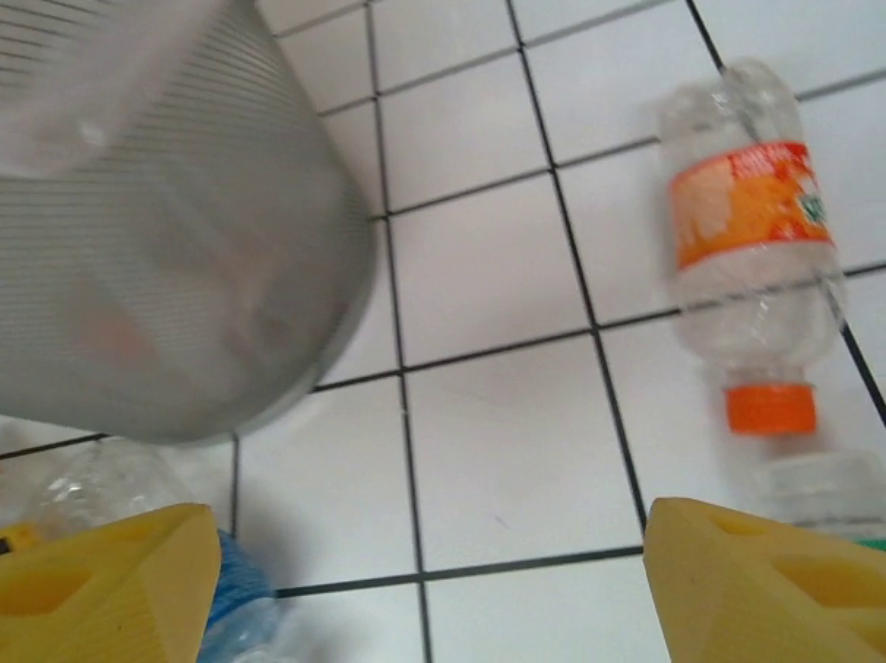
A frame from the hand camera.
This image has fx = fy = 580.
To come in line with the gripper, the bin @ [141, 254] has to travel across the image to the right.
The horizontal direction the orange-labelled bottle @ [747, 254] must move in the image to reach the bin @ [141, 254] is left.
